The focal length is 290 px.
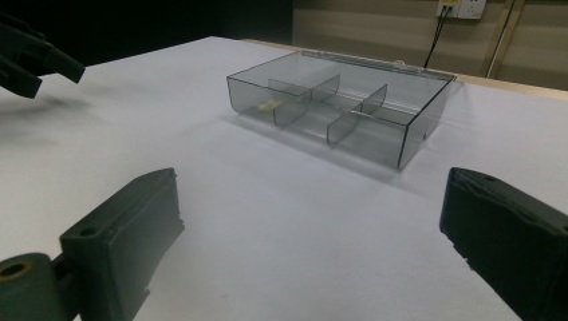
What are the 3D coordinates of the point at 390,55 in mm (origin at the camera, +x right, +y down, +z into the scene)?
(512, -502, 1388)

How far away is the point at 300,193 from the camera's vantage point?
0.207 metres

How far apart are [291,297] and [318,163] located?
4.57 inches

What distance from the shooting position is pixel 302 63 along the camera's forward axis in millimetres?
368

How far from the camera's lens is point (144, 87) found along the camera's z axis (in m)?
0.399

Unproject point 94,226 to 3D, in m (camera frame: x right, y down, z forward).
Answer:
(-0.038, 0.013, 0.058)

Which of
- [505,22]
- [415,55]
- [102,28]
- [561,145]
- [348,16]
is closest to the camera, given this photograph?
[561,145]

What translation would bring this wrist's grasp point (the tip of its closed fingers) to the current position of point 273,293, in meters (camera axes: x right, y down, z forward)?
(-0.014, 0.060, 0.033)

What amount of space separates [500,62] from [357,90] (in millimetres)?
1182

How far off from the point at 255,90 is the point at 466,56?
1297mm

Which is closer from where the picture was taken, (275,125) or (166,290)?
(166,290)

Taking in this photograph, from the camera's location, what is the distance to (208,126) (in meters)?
0.298

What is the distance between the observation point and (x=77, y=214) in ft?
0.647

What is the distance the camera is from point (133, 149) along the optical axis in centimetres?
26.5

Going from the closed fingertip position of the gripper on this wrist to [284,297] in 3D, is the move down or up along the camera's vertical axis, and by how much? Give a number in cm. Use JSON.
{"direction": "down", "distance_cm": 6.2}

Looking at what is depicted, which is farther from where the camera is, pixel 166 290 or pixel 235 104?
pixel 235 104

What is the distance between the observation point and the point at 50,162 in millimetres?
252

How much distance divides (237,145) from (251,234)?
107 mm

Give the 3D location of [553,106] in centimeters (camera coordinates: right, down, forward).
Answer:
(28.6, -5.7, 30.6)

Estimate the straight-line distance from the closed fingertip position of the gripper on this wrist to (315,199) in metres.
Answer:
0.092

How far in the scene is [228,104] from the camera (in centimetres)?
34.1

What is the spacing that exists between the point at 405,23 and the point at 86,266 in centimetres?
149.8

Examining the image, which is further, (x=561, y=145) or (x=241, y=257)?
(x=561, y=145)

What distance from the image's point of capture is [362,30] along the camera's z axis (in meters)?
1.412

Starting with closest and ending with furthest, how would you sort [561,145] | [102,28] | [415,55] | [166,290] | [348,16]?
[166,290] → [561,145] → [102,28] → [415,55] → [348,16]

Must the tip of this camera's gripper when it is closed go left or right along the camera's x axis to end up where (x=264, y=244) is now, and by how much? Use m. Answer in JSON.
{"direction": "left", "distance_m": 0.020}
